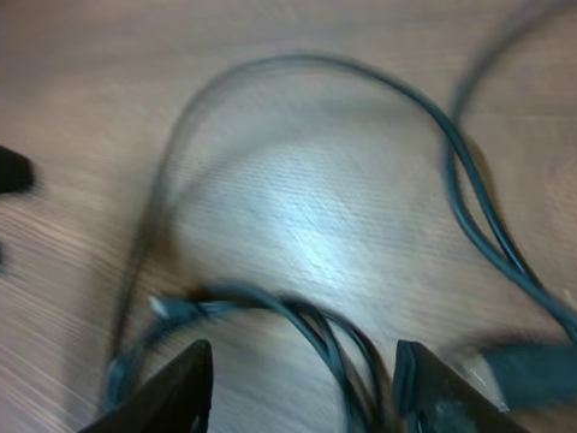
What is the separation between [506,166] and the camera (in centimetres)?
12.7

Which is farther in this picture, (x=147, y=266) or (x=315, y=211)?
(x=147, y=266)

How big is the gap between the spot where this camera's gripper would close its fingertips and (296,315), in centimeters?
5.0

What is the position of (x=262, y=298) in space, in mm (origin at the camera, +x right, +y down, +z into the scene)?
(-10, 32, 154)

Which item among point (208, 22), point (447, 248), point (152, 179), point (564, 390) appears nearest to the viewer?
point (564, 390)

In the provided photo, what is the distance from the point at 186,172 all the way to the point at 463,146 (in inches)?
5.18

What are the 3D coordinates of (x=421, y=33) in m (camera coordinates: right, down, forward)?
(0.056, -0.077, 0.161)

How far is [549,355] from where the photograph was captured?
0.104 metres

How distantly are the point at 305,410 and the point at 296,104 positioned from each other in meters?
0.128

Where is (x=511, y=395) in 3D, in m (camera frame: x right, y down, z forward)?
(0.063, 0.051, 0.106)

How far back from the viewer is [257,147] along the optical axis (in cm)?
18.4

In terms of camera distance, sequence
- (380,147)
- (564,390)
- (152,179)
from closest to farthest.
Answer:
(564,390), (380,147), (152,179)

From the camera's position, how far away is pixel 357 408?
125mm

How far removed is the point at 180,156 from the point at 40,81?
199 millimetres

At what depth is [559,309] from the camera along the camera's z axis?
0.106 meters

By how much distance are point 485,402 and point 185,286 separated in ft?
0.454

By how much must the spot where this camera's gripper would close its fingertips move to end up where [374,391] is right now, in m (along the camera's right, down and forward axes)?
(0.023, 0.022, 0.030)

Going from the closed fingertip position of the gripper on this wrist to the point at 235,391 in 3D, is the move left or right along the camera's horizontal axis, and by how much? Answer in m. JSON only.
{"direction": "left", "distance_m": 0.025}

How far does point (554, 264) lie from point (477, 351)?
0.035 metres

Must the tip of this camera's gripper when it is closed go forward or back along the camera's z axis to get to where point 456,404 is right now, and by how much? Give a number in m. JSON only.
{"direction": "back", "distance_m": 0.033}

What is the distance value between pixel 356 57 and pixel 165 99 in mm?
118

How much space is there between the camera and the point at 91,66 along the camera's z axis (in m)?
0.288

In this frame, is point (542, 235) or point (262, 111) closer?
point (542, 235)

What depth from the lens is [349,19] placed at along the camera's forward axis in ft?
0.599

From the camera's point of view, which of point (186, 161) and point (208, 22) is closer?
point (186, 161)

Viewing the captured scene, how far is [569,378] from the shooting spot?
0.101 metres

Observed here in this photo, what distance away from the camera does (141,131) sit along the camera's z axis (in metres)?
0.232
